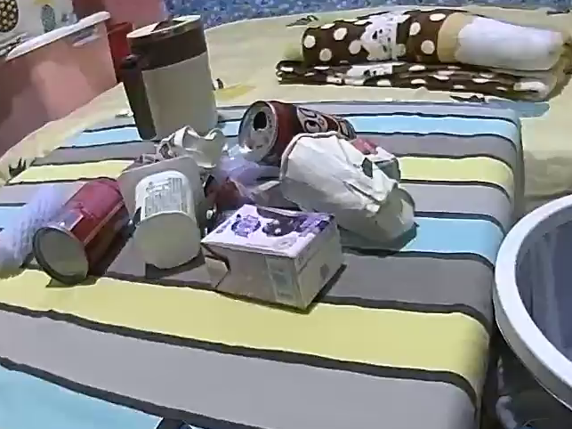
| approx. length of the cardboard box @ (282, 257) | 8cm |
| far object the white tissue @ (10, 245) vs the cardboard box @ (282, 257) | the white tissue |
